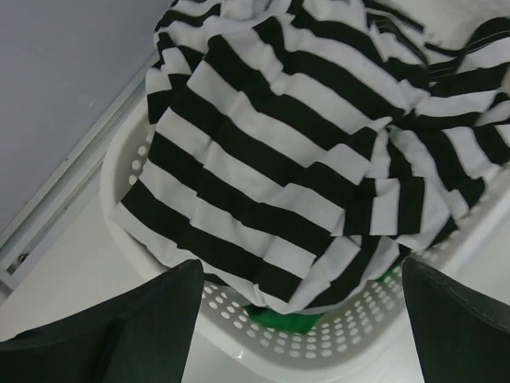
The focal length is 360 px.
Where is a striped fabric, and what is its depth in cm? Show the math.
Position in the image: (326, 143)
Endpoints: (155, 133), (490, 178)
Size in pixels = √((490 − 155)² + (178 − 133)²) = 338 px
True size ≈ 23.9 cm
Depth = focal length × true size / size in pixels = 360 × 23.9 / 338 = 25.5 cm
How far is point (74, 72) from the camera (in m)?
0.32
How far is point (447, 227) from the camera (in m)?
0.26
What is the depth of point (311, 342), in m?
0.27
